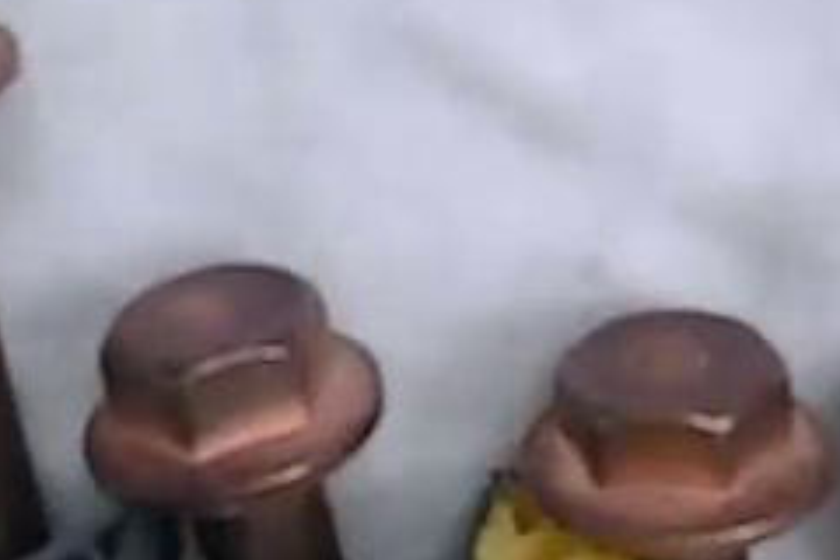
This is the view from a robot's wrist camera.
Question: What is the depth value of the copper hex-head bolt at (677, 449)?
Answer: ~9.9 cm

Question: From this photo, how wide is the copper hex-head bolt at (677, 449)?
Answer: ~1.8 cm

